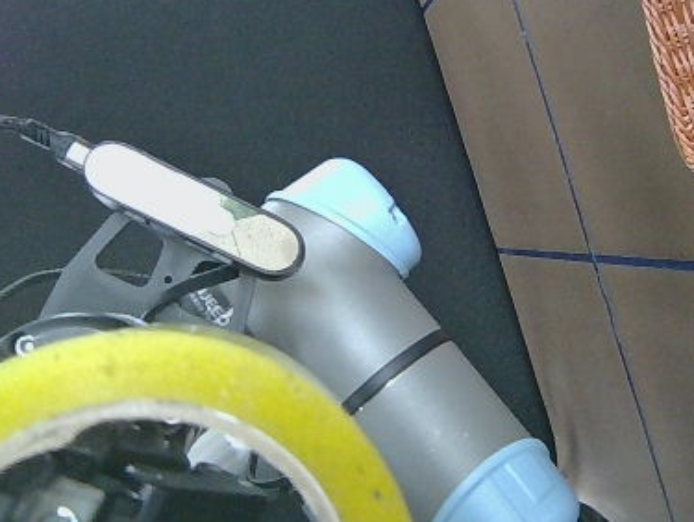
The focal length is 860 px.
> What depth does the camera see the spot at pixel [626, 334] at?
~0.933 m.
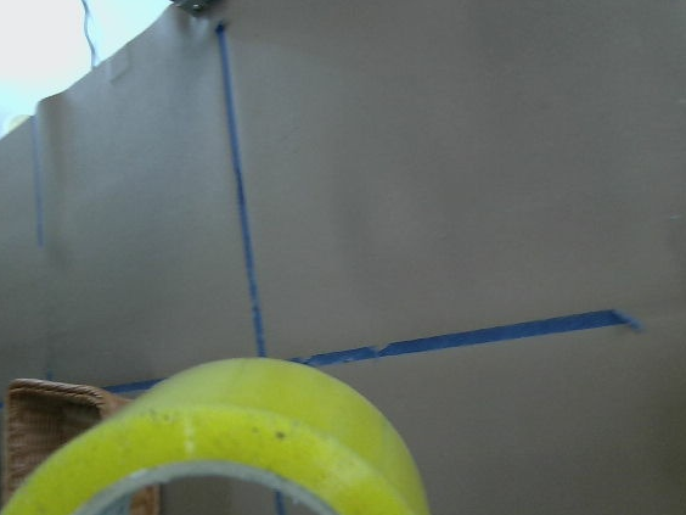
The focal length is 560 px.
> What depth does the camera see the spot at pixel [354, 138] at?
~0.471 m.
